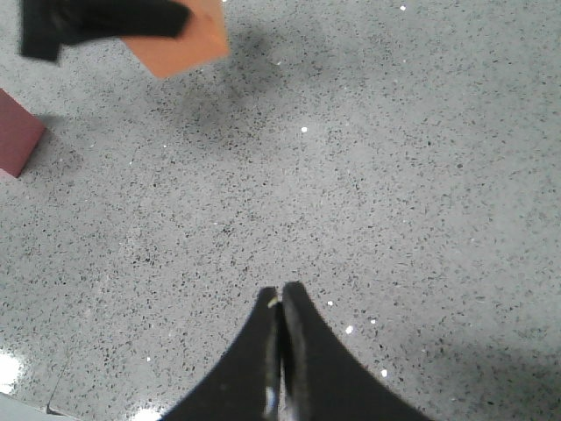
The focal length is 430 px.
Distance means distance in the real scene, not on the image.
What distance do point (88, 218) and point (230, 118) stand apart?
147 millimetres

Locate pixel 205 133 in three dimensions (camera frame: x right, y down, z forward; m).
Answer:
(-0.068, -0.059, 0.374)

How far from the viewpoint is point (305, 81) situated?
0.371m

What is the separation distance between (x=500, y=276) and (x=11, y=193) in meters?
0.414

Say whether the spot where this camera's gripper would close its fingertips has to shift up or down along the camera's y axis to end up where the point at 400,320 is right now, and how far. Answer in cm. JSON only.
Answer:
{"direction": "down", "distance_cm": 3.8}

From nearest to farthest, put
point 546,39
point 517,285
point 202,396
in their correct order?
point 202,396 < point 517,285 < point 546,39

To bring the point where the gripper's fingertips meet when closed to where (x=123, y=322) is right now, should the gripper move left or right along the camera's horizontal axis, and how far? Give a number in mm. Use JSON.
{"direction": "left", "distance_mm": 115}

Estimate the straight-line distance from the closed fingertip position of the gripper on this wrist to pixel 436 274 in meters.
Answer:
0.171

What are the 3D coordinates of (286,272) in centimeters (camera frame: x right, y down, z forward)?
(0.2, 4.8, 29.0)

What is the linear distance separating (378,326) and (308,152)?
5.55 inches

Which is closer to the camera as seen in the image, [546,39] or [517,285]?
[517,285]

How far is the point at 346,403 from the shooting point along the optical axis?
0.209ft

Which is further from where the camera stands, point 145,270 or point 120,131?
point 120,131

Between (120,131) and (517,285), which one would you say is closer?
(517,285)

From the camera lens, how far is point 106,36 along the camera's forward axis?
0.263 metres

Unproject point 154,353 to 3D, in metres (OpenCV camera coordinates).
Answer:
(-0.086, 0.102, 0.288)

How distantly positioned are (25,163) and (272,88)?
25.4 centimetres

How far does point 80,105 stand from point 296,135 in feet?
0.803

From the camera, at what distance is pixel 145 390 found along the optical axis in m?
0.278

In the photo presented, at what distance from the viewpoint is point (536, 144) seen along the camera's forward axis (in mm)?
284

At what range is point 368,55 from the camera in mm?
364

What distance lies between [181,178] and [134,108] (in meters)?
0.110

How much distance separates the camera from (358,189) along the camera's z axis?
12.00 inches

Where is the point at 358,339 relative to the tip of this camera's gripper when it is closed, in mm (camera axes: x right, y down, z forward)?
(44, 50, 138)

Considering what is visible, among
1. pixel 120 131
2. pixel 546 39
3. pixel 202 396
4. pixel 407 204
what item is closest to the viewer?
pixel 202 396

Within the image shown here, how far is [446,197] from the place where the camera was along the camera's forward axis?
0.283 meters

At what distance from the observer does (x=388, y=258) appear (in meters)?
0.274
